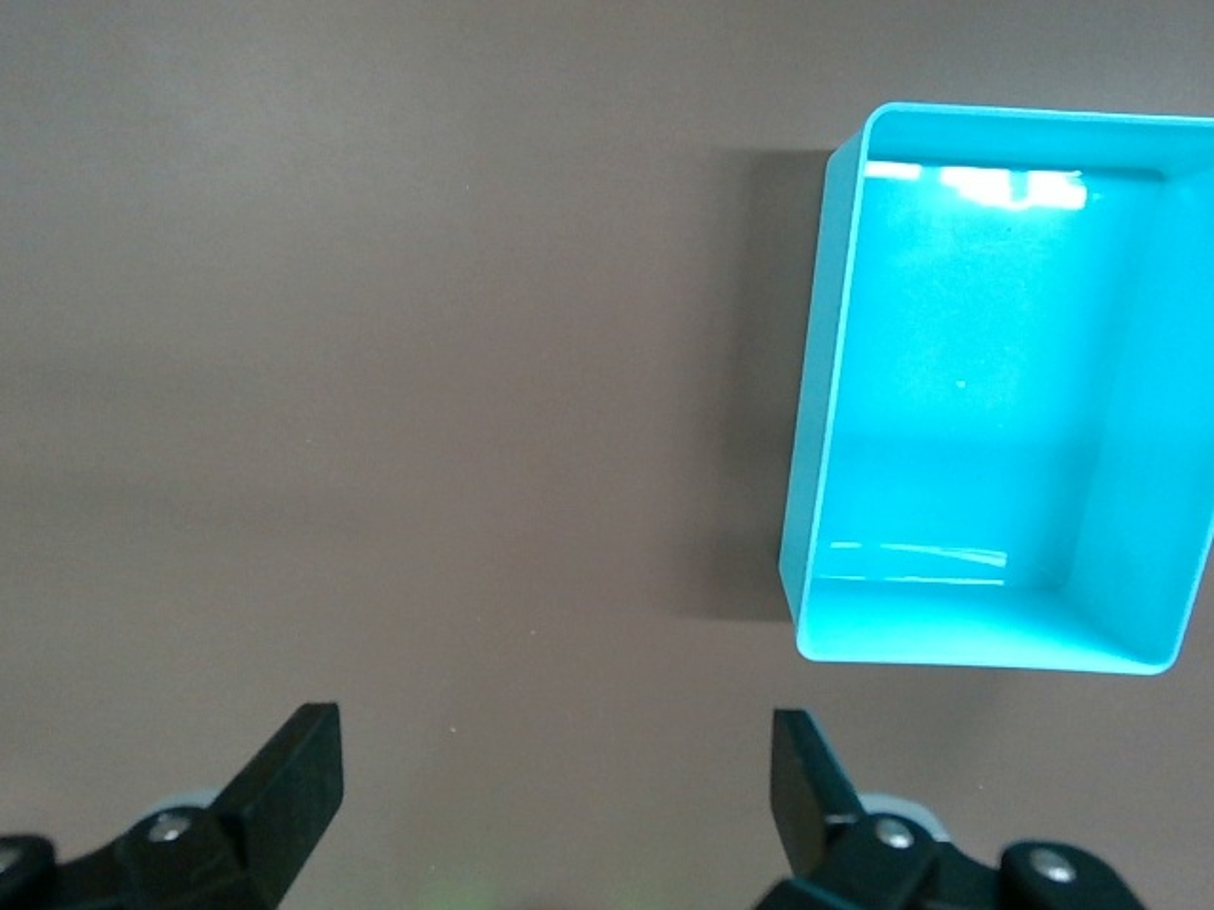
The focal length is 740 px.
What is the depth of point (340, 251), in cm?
48.6
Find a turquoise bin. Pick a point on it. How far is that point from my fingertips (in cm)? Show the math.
Where the fingertips would meet: at (563, 725), depth ≈ 16.4 cm
Turquoise bin: at (1000, 484), depth ≈ 52.2 cm
Forward = object depth - fingertip depth = 52.2 - 16.4 = 35.8 cm
Right of the fingertips ≈ 28.9 cm
Down from the fingertips ≈ -4.1 cm
Distance = sqrt(forward^2 + right^2 + down^2) = sqrt(35.8^2 + 28.9^2 + (-4.1)^2) = 46.2 cm
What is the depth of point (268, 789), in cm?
11.7
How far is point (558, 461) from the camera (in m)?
0.524
